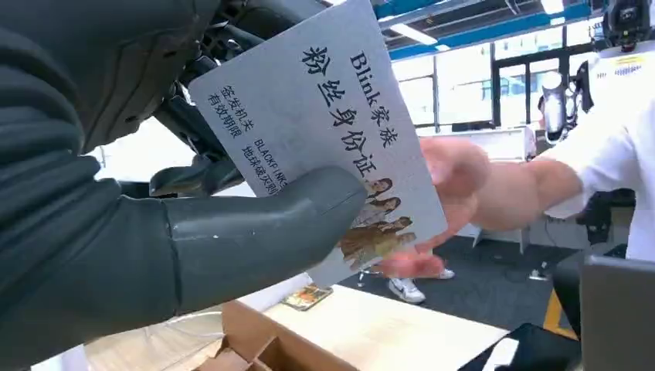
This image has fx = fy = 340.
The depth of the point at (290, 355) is 10.2in.
